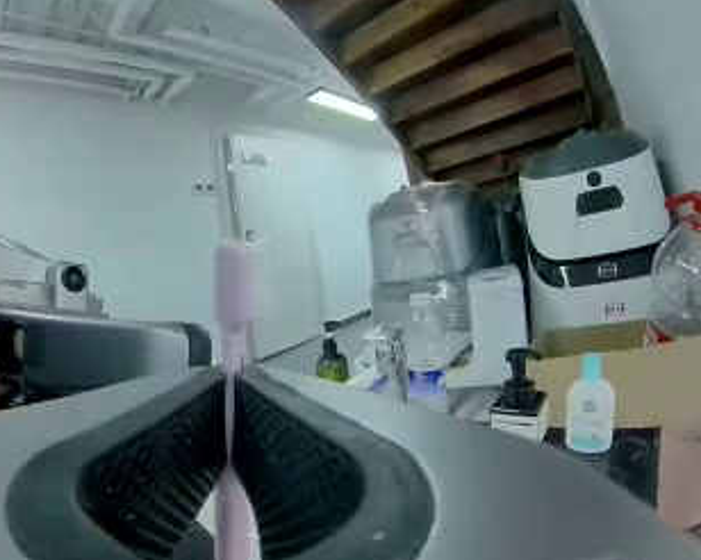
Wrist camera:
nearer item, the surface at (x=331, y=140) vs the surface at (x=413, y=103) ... the surface at (x=413, y=103)
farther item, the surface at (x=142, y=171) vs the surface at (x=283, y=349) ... the surface at (x=283, y=349)
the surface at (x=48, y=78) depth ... 1.39 metres
